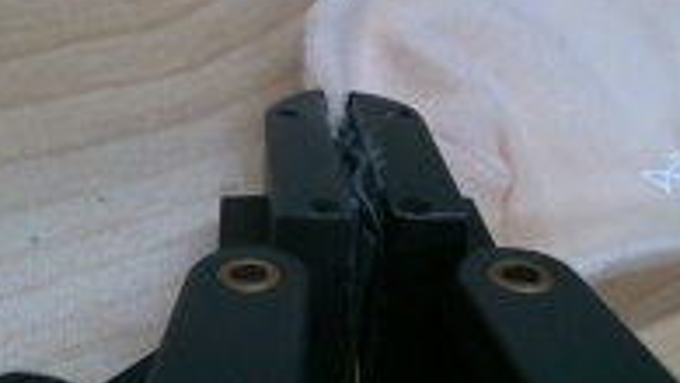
Question: How far off is the spot at pixel (319, 33) from whoever took this picture? Answer in inches. Number only.
Answer: 4.5

Question: Where along the depth axis is the spot at pixel (618, 50), counting from the camera? Answer in inches. Number only.
Answer: 5.9

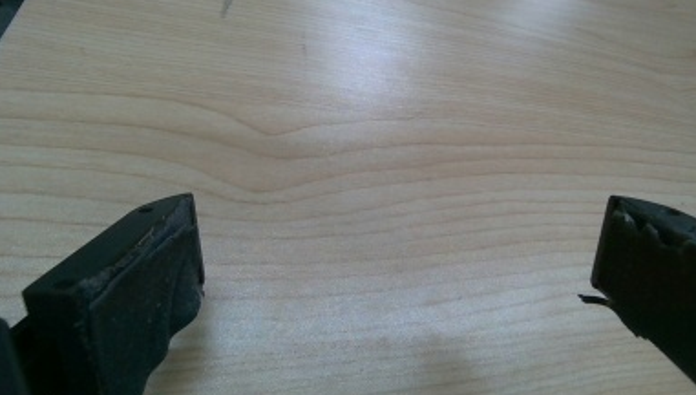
Question: How far off is the spot at pixel (128, 35) from whoever took this picture? Answer in inches. Number only.
Answer: 6.0

Question: Where along the depth axis is the spot at pixel (424, 141), counting from the camera? Answer in inches. Number only.
Answer: 6.1

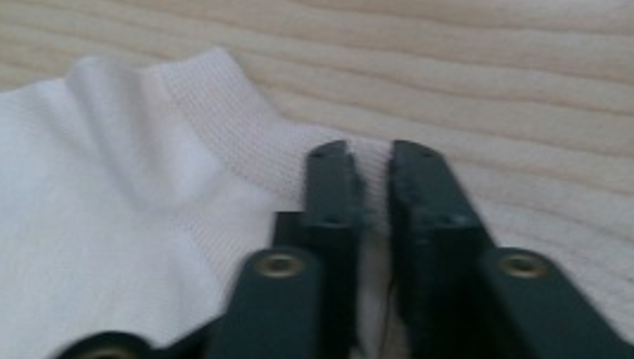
Question: How far off is the spot at pixel (274, 41) from whoever took this picture? Answer in inches. Number only.
Answer: 5.5

Question: Where along the depth axis is the spot at pixel (502, 165), counting from the camera? Answer in inches. Number only.
Answer: 4.5

